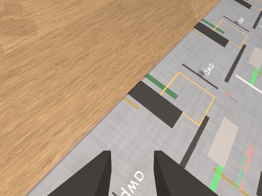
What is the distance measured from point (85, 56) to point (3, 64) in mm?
425

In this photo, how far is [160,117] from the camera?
183 mm

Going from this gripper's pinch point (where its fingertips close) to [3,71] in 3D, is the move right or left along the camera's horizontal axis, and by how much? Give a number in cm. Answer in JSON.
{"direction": "left", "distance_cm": 66.1}

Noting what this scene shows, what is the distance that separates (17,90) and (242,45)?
92.3 centimetres

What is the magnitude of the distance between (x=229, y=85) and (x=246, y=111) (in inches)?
1.67

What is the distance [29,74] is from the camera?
855 millimetres

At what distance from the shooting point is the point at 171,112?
0.190m

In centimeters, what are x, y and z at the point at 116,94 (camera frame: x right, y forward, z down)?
(-8.2, 90.9, -2.0)

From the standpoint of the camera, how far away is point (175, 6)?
152.8cm

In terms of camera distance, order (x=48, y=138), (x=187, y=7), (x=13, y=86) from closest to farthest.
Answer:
(x=48, y=138), (x=13, y=86), (x=187, y=7)

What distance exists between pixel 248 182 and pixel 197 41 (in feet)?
0.694

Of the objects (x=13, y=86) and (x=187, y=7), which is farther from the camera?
(x=187, y=7)

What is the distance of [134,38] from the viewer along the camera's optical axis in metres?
1.180

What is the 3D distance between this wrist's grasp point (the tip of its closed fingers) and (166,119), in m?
0.101

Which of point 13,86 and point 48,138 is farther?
point 13,86

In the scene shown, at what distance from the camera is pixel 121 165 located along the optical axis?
5.88 inches

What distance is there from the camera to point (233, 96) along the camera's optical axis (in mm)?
225

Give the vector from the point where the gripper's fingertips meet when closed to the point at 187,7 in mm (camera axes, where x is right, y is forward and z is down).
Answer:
(551, 1473, -914)

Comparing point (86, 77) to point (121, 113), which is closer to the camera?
point (121, 113)

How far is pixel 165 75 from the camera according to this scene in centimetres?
21.7

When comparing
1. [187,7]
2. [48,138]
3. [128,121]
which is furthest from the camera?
[187,7]

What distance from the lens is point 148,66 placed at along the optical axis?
1.068 m

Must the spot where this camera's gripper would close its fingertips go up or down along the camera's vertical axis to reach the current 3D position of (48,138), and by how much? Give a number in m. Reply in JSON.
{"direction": "down", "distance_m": 0.147}

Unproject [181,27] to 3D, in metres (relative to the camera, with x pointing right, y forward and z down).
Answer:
(0.434, 1.379, -0.610)

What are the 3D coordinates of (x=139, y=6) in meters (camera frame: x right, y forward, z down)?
(0.077, 1.401, -0.802)

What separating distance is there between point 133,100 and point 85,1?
1384 millimetres

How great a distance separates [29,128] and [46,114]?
9.0cm
